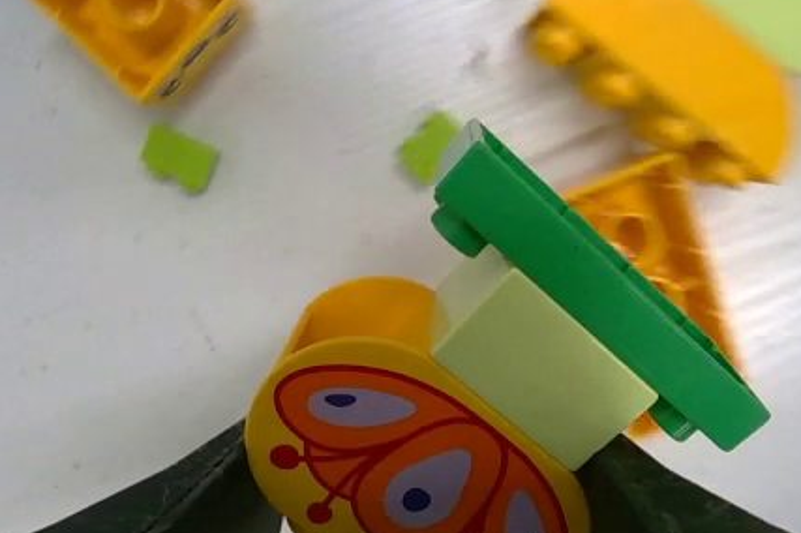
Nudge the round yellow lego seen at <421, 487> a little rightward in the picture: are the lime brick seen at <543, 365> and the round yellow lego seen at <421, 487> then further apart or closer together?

closer together

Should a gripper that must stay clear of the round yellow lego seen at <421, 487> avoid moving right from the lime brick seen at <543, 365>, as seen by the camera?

no

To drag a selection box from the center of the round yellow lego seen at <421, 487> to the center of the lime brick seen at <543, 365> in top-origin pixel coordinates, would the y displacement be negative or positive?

negative

